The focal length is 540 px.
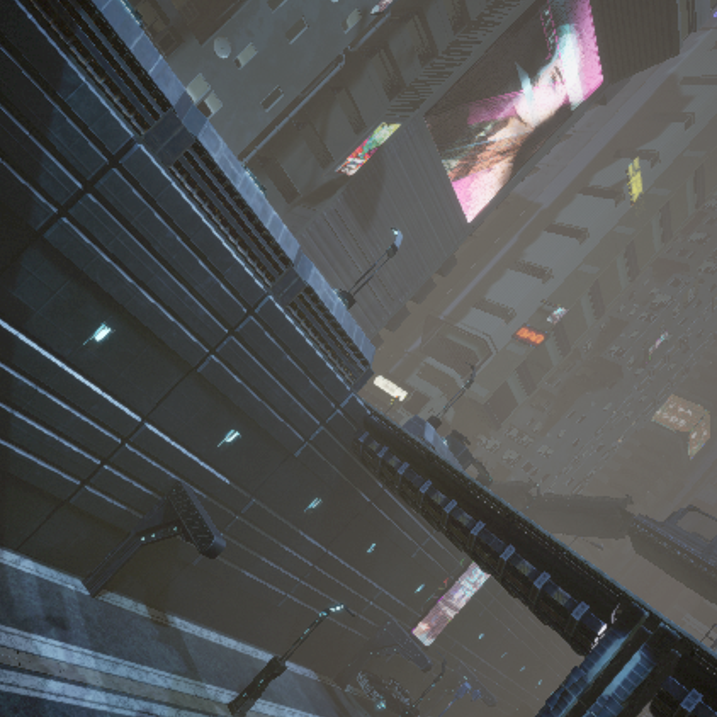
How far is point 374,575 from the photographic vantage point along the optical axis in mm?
28775

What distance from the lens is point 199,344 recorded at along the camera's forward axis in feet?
58.8

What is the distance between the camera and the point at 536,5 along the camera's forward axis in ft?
183

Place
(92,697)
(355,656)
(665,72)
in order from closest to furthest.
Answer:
(92,697) → (355,656) → (665,72)

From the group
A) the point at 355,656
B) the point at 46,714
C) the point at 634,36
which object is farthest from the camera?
the point at 634,36

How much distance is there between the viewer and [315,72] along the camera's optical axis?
30.2 meters

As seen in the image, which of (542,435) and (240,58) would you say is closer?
(240,58)

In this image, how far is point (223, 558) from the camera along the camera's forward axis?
2206 centimetres

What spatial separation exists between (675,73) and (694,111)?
8.65 metres

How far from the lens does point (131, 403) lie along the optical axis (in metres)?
17.4

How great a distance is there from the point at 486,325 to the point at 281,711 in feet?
147

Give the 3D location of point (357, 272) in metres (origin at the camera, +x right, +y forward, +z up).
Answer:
(-0.13, 34.56, 5.15)

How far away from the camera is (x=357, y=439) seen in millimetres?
23581

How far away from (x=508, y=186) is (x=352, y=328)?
2263cm

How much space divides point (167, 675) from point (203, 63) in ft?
86.7

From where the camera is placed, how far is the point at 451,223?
1480 inches

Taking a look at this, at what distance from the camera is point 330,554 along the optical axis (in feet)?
84.3

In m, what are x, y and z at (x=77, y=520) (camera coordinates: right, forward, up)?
(-9.61, 17.71, -5.58)

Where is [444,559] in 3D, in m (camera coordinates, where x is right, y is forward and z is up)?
(5.12, 31.90, -12.24)

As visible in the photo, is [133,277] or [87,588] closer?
[133,277]

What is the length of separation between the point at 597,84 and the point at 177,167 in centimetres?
3695

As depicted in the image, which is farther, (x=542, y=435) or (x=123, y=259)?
(x=542, y=435)

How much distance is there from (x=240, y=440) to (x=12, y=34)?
13.4 metres
